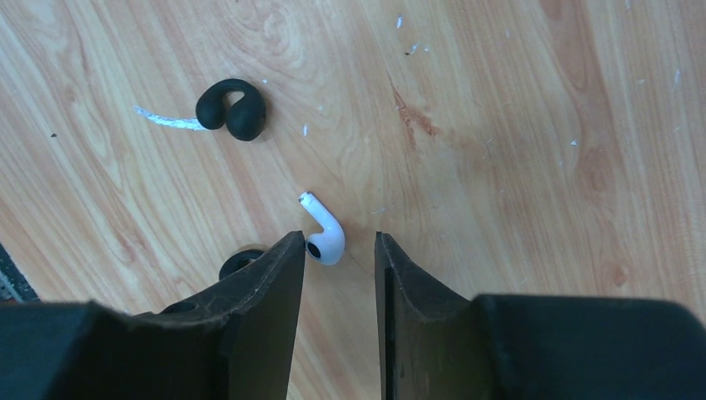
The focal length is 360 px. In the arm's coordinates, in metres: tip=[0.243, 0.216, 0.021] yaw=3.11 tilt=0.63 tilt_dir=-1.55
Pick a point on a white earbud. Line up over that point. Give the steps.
White earbud: at (327, 242)
Going straight down, the gripper lands at: (336, 237)
Error right in the image ≈ -0.004 m
Error up in the image ≈ -0.002 m
Image right, in the arm's axes = (cos(yaw), sin(yaw)) = (cos(3.11), sin(3.11)) = (-1.000, 0.032)
Image up, in the arm's axes = (-sin(yaw), cos(yaw)) = (-0.032, -1.000)
Move = error right × image right + error up × image up = -0.004 × (-1.000, 0.032) + (-0.002) × (-0.032, -1.000) = (0.004, 0.002) m
New position = tip + move = (0.243, 0.216) + (0.004, 0.002) = (0.247, 0.218) m
Distance to move = √(0.004² + 0.002²) = 0.004 m
Already lined up (within 0.02 m)? 0.004 < 0.02, so yes
